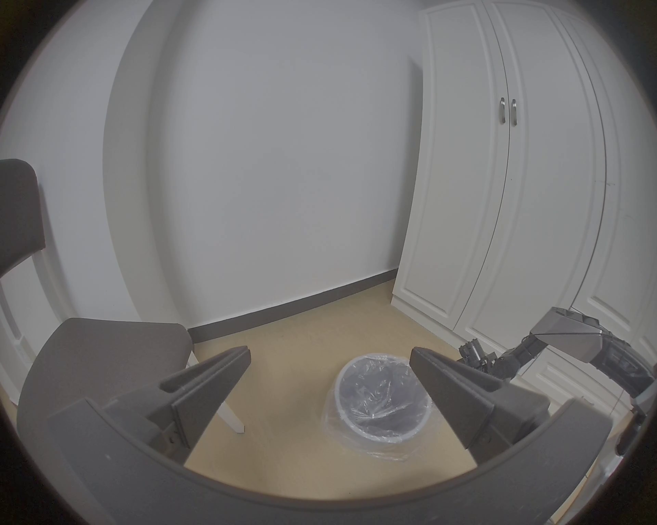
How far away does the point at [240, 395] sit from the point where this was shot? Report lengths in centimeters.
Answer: The depth is 48.2cm.
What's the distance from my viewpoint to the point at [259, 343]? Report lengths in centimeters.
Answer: It's roughly 71.4cm from the lens.
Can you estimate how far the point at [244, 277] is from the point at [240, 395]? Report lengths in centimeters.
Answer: About 45.3cm apart.
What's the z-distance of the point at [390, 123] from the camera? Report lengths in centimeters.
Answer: 78.4cm, roughly.
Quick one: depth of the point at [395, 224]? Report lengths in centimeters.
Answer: 112.2cm.
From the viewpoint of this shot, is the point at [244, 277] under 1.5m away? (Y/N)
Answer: Y.
